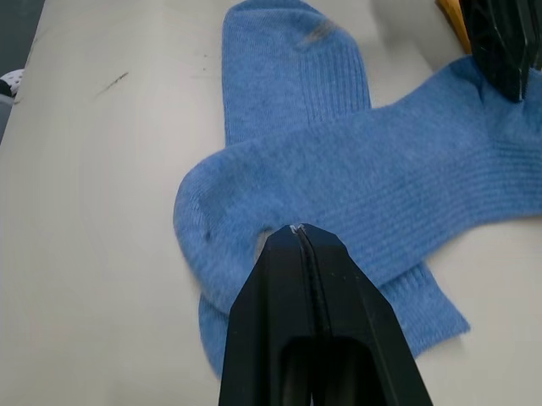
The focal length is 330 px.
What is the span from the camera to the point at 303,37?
18.3cm

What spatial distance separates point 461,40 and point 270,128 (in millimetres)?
160

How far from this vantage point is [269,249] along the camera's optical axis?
0.08 metres

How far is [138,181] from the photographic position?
137mm

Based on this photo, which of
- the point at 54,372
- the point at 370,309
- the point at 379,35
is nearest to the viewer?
the point at 370,309

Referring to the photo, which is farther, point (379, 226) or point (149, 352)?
point (379, 226)

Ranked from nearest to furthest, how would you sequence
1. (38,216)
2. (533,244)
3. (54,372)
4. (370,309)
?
(370,309) < (54,372) < (38,216) < (533,244)

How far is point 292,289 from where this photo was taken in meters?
0.07

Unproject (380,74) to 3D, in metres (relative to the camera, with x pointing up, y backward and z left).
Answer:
(0.073, -0.189, -0.063)

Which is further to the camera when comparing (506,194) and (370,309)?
(506,194)

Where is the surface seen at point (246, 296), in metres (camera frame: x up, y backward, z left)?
(-0.020, -0.069, 0.005)

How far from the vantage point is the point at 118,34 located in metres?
0.17

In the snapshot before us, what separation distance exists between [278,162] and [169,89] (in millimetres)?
68

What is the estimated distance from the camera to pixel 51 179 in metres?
0.13

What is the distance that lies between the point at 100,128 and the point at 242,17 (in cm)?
10.1

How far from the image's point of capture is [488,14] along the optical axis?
0.16 metres

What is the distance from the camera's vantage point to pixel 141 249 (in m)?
0.12

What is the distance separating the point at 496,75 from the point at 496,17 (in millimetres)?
29

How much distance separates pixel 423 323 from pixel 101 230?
0.13 meters

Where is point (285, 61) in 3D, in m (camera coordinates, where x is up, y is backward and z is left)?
(0.075, -0.174, -0.008)

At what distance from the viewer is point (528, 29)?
15.6 cm

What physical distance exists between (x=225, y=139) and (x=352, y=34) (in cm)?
11.5
